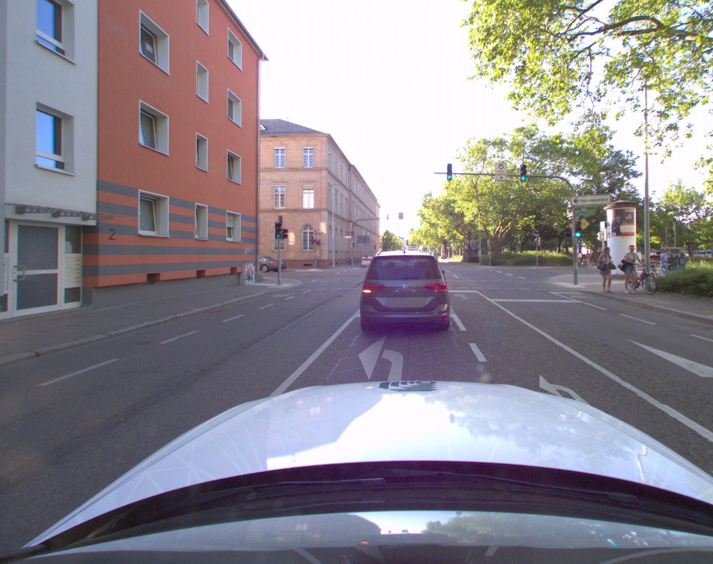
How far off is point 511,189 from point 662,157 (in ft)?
78.2

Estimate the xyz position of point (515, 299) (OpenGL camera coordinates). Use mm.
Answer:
(5372, -581, -11247)

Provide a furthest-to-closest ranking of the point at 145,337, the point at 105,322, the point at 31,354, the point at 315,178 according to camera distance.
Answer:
the point at 315,178 → the point at 105,322 → the point at 145,337 → the point at 31,354

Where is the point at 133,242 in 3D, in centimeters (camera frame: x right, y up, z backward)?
(-653, 123, -1133)

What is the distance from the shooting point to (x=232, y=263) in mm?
16963

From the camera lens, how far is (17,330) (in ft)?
26.3

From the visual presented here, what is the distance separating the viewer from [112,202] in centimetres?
1057

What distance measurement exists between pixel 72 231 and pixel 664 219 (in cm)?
4801

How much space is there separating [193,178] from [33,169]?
18.6 feet

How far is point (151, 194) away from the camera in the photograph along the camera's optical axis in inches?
470

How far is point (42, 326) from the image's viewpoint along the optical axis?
328 inches

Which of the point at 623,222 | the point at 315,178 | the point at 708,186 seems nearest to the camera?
the point at 708,186

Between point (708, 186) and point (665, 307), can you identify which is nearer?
point (665, 307)

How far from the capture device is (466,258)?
5817 cm

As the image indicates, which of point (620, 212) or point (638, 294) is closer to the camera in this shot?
point (638, 294)

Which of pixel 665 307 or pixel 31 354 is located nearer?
pixel 31 354

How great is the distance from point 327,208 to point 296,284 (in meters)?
18.2

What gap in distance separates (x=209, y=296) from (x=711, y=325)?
1446 centimetres

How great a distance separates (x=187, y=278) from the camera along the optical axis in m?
14.1

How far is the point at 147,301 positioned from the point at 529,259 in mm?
35452

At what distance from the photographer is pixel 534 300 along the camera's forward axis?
35.4 ft

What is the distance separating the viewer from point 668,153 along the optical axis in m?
10.2

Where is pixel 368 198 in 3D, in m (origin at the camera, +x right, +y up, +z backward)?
(2.59, 15.83, -66.07)
